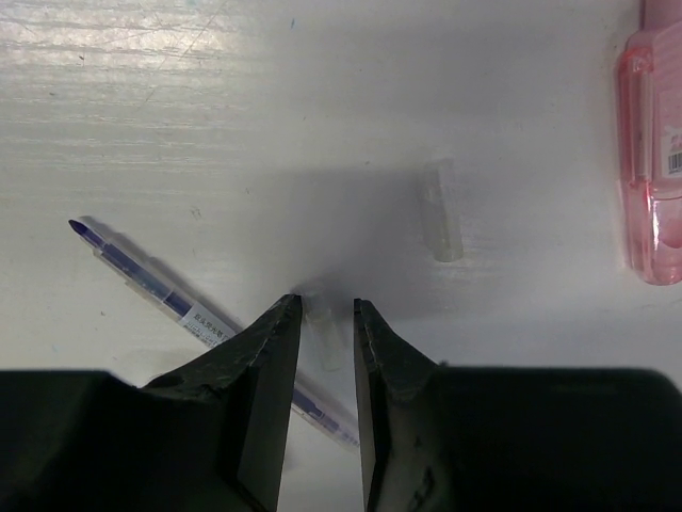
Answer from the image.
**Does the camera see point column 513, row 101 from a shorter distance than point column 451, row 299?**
yes

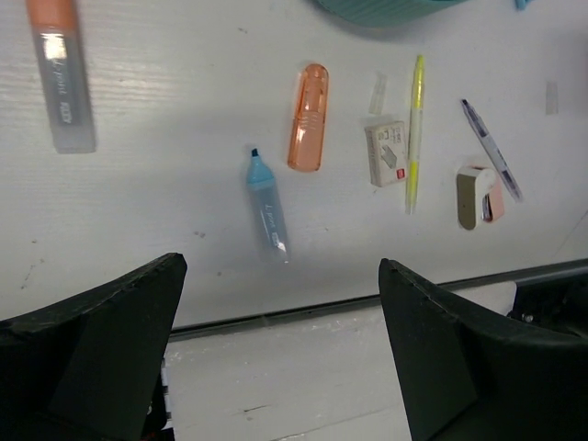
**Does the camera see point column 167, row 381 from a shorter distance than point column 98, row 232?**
no

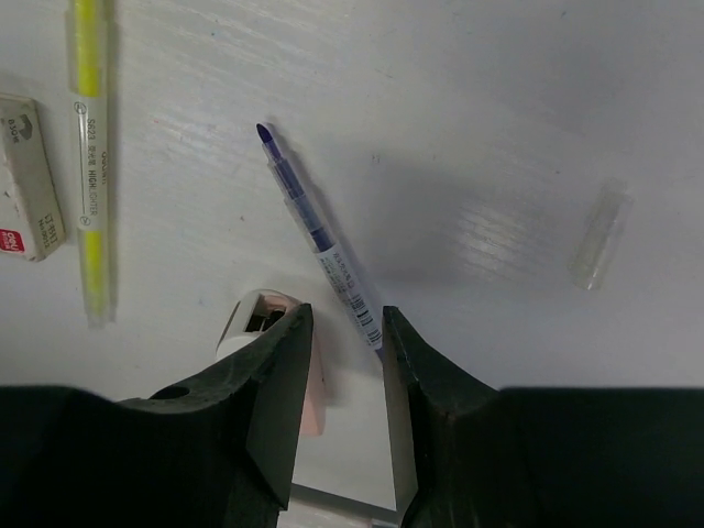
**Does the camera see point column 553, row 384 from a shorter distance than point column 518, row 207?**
no

